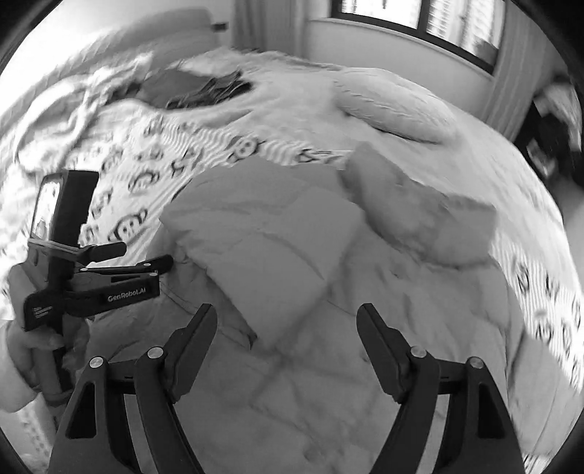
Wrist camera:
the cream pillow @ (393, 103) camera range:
41.2cm
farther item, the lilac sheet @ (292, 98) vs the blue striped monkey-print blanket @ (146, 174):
the lilac sheet
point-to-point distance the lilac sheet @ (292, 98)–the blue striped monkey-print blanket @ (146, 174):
48.6cm
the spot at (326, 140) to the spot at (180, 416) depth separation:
29.0cm
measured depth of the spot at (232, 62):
86.0cm
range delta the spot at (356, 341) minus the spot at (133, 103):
-36.4cm
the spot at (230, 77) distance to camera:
62.2cm
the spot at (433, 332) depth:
19.3cm
